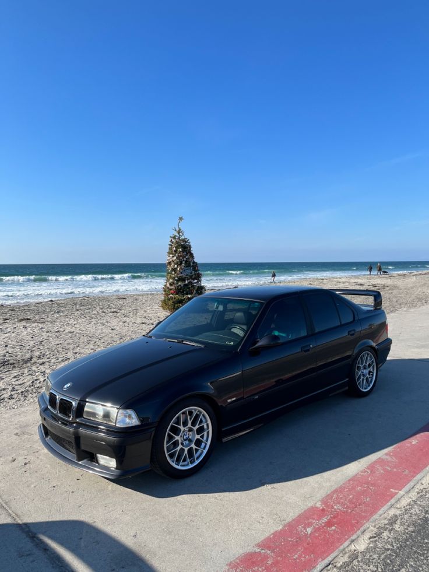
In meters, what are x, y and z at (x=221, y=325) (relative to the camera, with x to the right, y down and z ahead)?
(0.07, 0.43, 4.55)

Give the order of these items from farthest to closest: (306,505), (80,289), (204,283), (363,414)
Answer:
(204,283) → (80,289) → (363,414) → (306,505)

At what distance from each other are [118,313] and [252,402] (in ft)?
37.2

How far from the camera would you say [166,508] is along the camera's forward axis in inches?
119

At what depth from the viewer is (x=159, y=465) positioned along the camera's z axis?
3.27 metres

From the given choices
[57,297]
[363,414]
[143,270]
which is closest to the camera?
[363,414]

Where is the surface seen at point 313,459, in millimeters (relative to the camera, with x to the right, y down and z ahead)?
(873, 1535, 3668)

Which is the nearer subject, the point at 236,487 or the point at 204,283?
the point at 236,487

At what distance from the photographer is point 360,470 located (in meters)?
3.44

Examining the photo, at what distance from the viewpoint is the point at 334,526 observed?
272cm

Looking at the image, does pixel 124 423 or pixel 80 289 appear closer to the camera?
pixel 124 423

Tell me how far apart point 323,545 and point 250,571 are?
502 millimetres

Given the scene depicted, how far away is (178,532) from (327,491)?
1175 mm

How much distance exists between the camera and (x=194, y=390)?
3.44 metres

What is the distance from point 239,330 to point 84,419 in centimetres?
174

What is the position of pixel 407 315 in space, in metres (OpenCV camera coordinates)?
(5.73, 0.87, 12.35)

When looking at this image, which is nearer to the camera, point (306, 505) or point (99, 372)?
point (306, 505)

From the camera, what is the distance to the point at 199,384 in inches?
138

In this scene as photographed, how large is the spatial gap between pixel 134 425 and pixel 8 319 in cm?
1188

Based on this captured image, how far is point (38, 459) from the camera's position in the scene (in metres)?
3.81

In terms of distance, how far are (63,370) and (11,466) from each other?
921 mm

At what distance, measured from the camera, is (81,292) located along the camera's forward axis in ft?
95.2

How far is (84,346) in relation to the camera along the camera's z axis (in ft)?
28.1
